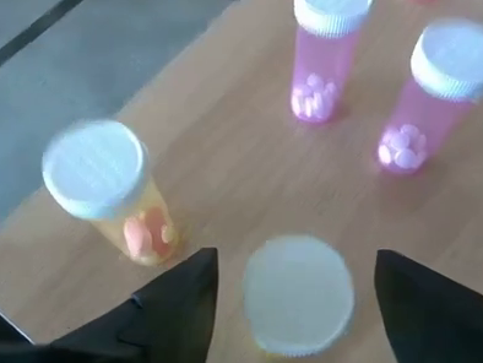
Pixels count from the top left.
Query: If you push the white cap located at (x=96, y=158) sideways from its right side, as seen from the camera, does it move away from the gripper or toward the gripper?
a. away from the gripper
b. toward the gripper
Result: a
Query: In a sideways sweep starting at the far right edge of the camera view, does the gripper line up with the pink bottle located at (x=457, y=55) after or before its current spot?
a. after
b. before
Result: b
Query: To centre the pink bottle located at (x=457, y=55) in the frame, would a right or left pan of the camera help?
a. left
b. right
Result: b
